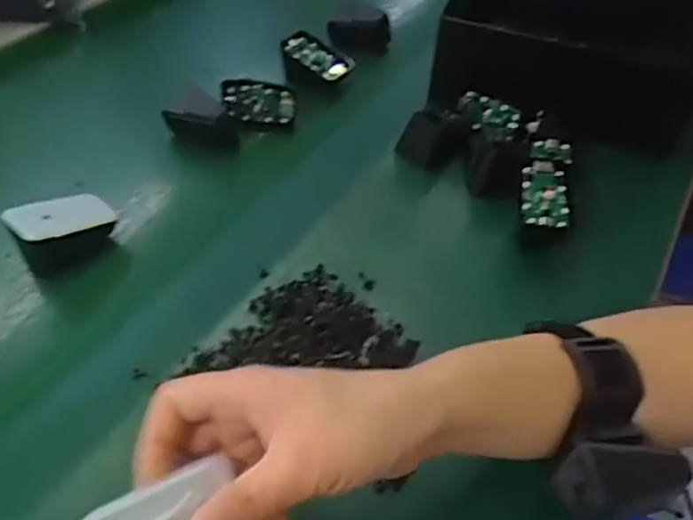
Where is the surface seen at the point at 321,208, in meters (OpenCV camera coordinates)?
(-0.022, -0.046, 0.564)

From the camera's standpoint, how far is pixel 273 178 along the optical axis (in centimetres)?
56.3

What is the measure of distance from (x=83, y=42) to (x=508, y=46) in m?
0.47

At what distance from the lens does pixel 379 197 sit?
21.59 inches

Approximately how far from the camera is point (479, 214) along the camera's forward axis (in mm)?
519

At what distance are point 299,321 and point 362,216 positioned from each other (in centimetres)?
17.1

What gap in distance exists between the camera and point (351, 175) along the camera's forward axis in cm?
56.4

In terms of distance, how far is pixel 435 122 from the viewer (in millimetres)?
529

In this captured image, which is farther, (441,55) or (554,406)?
(441,55)

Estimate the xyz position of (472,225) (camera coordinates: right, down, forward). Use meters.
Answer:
(0.105, -0.029, 0.523)

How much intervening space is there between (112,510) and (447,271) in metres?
0.38

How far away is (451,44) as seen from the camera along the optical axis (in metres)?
0.56

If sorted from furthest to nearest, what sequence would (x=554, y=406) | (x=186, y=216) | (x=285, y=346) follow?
(x=186, y=216) > (x=285, y=346) > (x=554, y=406)

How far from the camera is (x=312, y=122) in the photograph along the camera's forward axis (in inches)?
22.98

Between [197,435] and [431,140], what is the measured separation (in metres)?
0.34

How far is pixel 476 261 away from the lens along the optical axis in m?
0.55

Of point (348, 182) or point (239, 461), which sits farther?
point (348, 182)

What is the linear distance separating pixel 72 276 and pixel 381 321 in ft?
0.75

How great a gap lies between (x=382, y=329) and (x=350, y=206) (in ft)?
0.57

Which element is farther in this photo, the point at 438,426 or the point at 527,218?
the point at 527,218

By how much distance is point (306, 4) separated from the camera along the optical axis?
4.212 ft

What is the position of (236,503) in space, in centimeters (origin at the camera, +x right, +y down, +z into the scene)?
(-4.1, 9.0, 23.1)

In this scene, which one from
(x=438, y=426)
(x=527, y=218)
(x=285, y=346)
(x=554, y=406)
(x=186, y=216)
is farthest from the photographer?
(x=186, y=216)
